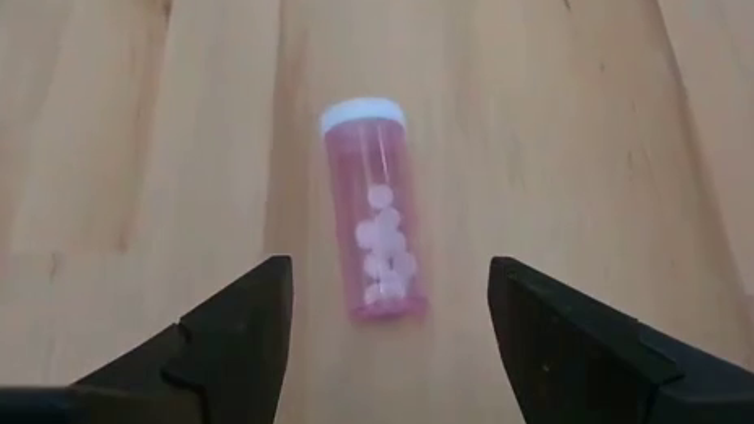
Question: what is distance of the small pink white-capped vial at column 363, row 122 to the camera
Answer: About 156 mm.

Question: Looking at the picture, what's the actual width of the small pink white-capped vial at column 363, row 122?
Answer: Just about 25 mm.

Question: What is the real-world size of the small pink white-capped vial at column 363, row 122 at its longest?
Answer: I'd put the small pink white-capped vial at column 363, row 122 at 63 mm.

